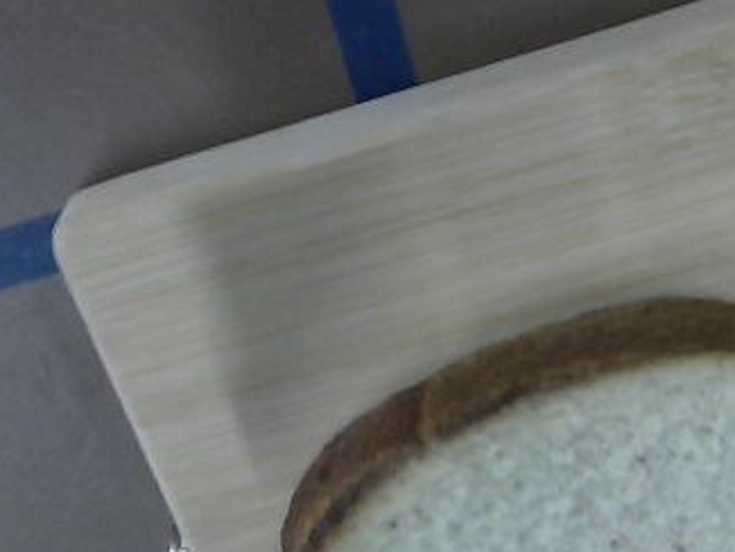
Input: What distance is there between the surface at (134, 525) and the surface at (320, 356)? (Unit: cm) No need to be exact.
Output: They're about 6 cm apart.
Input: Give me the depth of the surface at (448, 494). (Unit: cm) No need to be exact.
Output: Close to 16 cm.
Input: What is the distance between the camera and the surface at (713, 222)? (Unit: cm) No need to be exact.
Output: The camera is 16 cm from the surface at (713, 222).
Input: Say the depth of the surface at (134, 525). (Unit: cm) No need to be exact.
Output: Roughly 19 cm.
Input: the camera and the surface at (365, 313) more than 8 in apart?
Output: No
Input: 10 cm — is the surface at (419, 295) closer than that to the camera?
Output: No
